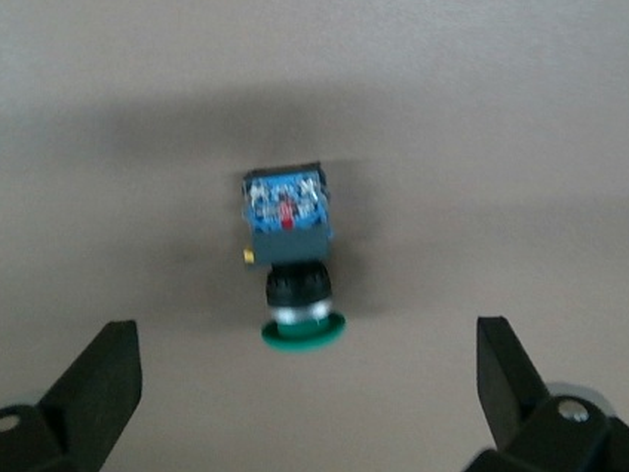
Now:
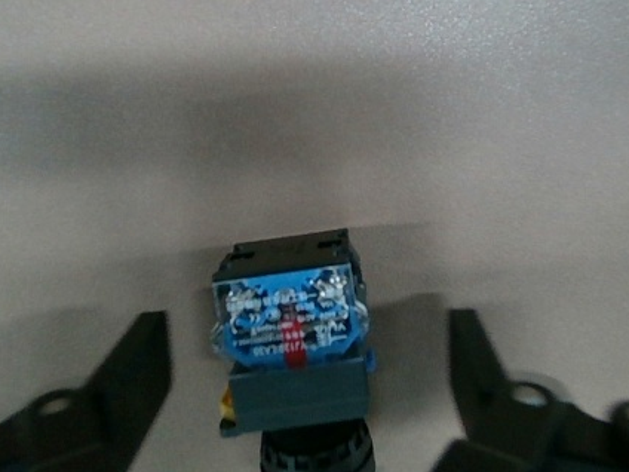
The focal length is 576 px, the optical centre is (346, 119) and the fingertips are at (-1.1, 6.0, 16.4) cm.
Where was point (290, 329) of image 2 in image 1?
[285, 207]
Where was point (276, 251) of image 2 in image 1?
[278, 169]
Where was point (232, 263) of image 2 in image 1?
[253, 174]
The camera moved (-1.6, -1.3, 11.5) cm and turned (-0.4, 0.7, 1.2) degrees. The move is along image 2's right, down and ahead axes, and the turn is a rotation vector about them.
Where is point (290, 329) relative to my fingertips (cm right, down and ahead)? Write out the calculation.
Match in image 1: (285, 207)
Lens distortion: small
Without the rotation = (285, 207) rotated by (0.4, -0.7, -1.2) degrees = (280, 204)
Parallax in y = 204 − 329 = -125 px
Pixels from centre = 204 − 119 = 85 px
Depth = (focal length × move down − pixels from centre × move ahead) / parallax = (576 × (-1.3) − 85 × 11.5) / (-125) = (-748.8 − 977.5) / (-125) = -1726.3 / (-125) = 13.8 cm
Right of the camera = (x − centre x) × depth / focal length = (290 − 346) × 13.8 / 576 = -1.3 cm
Down from the camera = (y − centre y) × depth / focal length = (329 − 119) × 13.8 / 576 = 5.0 cm
From the fingertips = (right, down, depth) − fingertips = (-1.3, 5.0, 13.8) − (-1.1, 6.0, 16.4) = (-0.2, -1.0, -2.6) cm
Between the fingers? maybe
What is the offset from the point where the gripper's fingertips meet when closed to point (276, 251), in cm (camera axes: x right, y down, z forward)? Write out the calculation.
Match in image 1: (278, 169)
Lens distortion: small
Without the rotation = (278, 169) rotated by (0.4, -0.7, -1.2) degrees = (272, 167)
Parallax in y = 167 − 251 = -84 px
Pixels from centre = 167 − 119 = 48 px
Depth = (focal length × move down − pixels from centre × move ahead) / parallax = (576 × (-1.3) − 48 × 11.5) / (-84) = (-748.8 − 552) / (-84) = -1300.8 / (-84) = 15.5 cm
Right of the camera = (x − centre x) × depth / focal length = (276 − 346) × 15.5 / 576 = -1.9 cm
Down from the camera = (y − centre y) × depth / focal length = (251 − 119) × 15.5 / 576 = 3.6 cm
From the fingertips = (right, down, depth) − fingertips = (-1.9, 3.6, 15.5) − (-1.1, 6.0, 16.4) = (-0.8, -2.4, -0.9) cm
Between the fingers? no
